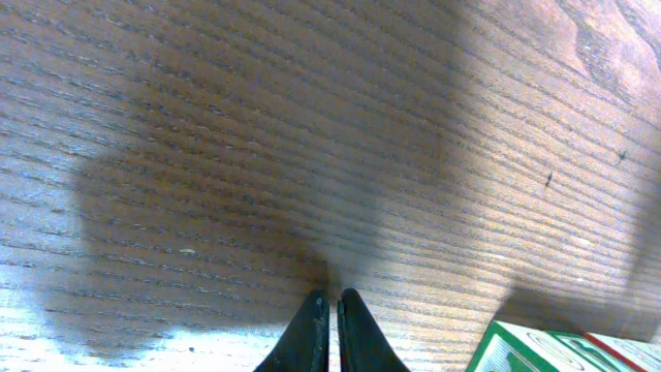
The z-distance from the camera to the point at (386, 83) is 8.7 centimeters.
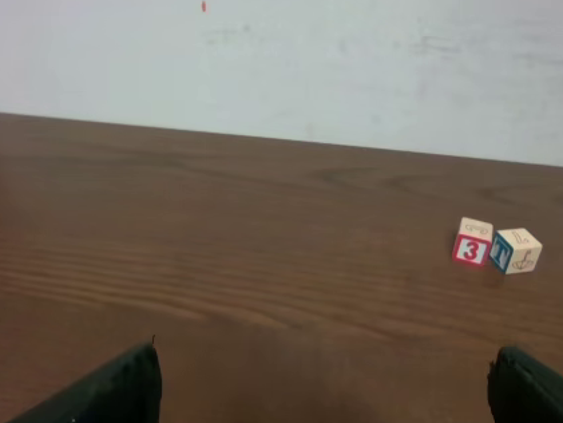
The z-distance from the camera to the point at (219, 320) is 32.6 centimeters.
